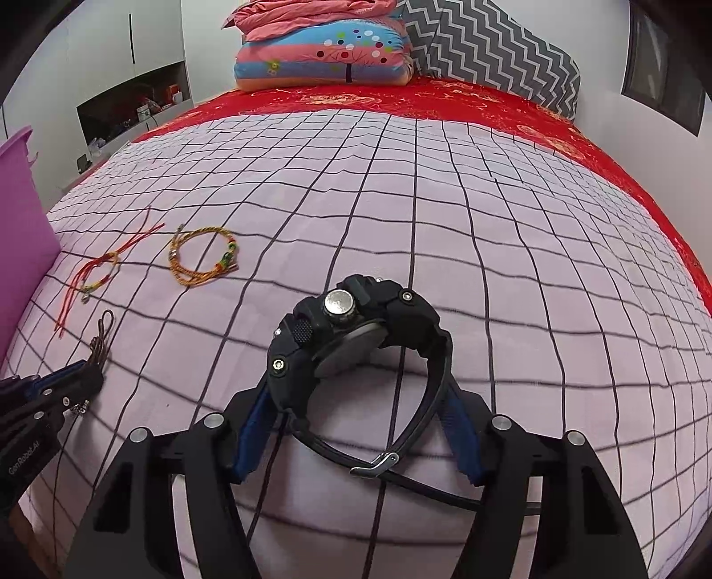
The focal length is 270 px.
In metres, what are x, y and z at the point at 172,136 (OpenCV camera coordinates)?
(-0.424, -0.384, 0.428)

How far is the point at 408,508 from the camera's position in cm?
8.4

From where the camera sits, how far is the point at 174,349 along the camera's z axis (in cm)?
12.6

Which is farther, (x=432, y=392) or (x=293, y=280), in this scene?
(x=293, y=280)

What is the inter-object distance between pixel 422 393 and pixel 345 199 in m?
0.164

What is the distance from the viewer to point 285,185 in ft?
0.753

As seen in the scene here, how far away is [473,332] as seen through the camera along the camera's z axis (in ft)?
0.449

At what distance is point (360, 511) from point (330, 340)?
70 mm

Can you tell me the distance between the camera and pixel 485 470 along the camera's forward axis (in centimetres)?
6.0

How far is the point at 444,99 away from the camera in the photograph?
64.2cm

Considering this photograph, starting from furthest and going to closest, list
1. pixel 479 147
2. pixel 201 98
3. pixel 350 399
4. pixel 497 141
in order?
pixel 201 98 > pixel 497 141 > pixel 479 147 > pixel 350 399

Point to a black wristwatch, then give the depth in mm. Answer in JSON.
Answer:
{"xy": [356, 311], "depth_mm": 97}

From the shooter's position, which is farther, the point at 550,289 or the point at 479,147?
the point at 479,147

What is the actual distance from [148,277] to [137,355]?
6.7 centimetres

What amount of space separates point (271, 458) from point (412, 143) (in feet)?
1.202

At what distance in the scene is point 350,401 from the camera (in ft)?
0.376

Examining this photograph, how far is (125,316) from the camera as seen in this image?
0.137 metres

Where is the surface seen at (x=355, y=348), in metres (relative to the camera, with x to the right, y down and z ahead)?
(-0.001, 0.017, 0.102)
